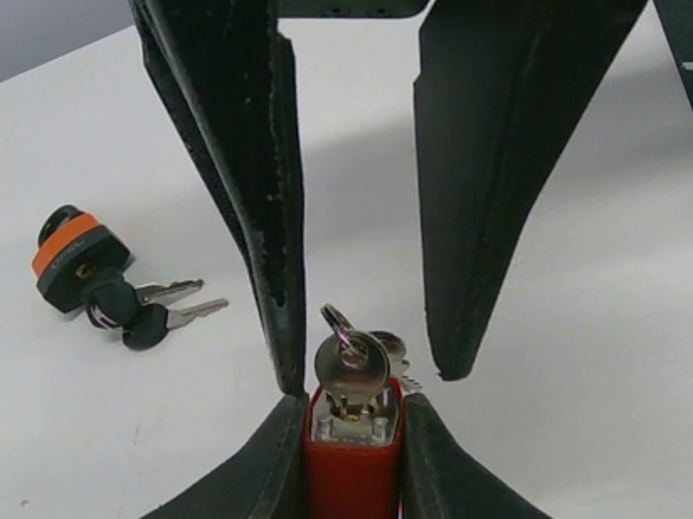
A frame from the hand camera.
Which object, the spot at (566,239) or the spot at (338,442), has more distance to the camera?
The spot at (566,239).

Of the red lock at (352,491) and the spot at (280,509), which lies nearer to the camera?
The spot at (280,509).

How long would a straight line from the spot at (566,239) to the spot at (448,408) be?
About 7.8 centimetres.

